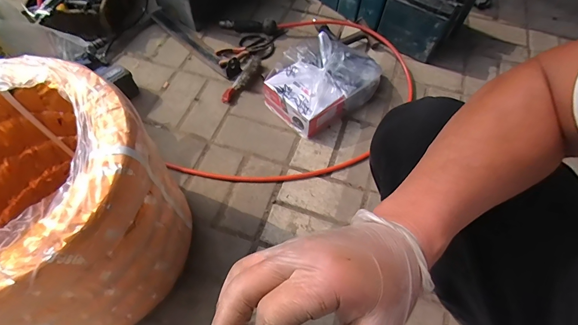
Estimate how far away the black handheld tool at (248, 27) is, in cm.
99.7
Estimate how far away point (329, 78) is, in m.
0.791
